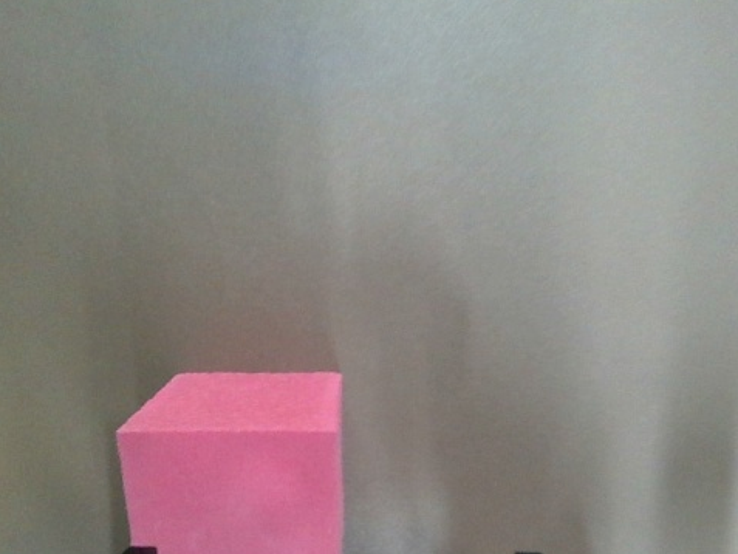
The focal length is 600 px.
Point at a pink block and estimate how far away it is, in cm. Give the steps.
Pixel: (231, 457)
Opposite edges: (126, 499), (341, 499)
Span in the image = 341 − 126 = 215 px
Real span ≈ 5.7 cm
Depth = focal length × real span ÷ span in the image = 600 × 5.7 ÷ 215 = 15.9 cm
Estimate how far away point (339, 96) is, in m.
0.196
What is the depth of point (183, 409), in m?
0.174
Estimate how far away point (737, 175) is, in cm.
20.8
